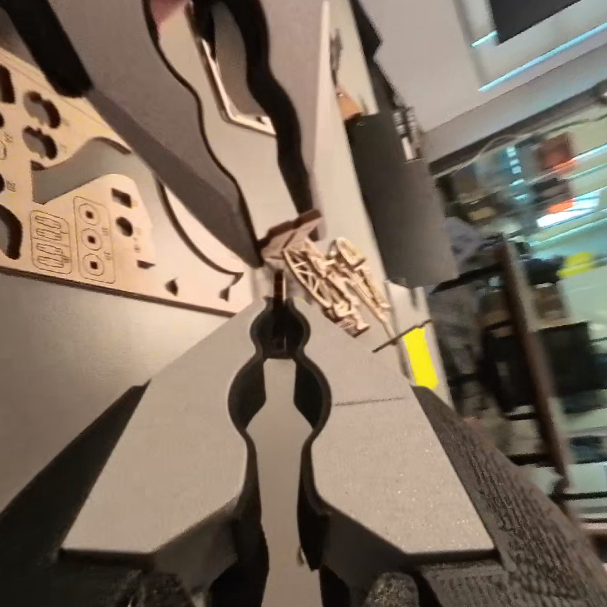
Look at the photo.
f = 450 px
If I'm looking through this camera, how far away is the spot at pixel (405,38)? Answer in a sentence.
That's 4.009 meters.
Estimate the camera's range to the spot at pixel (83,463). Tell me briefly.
Maybe 0.074 meters.
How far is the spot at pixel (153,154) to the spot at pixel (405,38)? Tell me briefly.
About 4.513 meters.
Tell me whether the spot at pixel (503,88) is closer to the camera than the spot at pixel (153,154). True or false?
False.
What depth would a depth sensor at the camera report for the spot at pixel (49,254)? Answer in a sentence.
It's 0.164 meters away.
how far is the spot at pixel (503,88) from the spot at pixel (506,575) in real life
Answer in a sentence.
My estimate is 5.777 meters.
